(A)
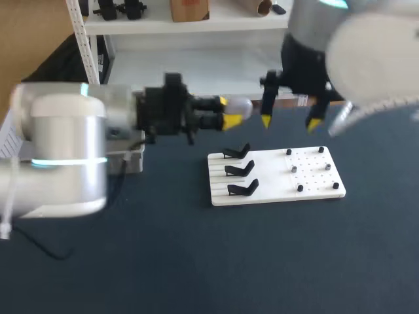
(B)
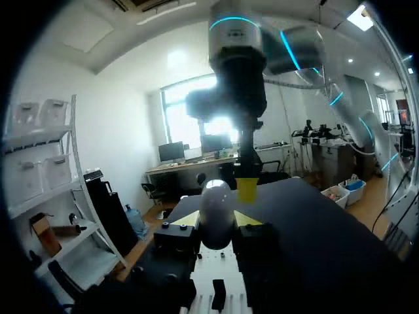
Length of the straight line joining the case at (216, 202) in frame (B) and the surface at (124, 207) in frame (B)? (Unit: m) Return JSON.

{"result_m": 2.14}

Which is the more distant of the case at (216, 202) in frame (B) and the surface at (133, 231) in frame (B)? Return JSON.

{"result": "surface at (133, 231) in frame (B)"}

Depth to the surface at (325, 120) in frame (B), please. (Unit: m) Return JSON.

{"result_m": 2.05}

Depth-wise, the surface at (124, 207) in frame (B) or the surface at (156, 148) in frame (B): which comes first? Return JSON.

{"result": "surface at (124, 207) in frame (B)"}

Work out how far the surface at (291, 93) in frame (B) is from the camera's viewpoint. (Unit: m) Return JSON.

{"result_m": 2.29}

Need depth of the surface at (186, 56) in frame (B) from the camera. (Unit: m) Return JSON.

{"result_m": 1.73}

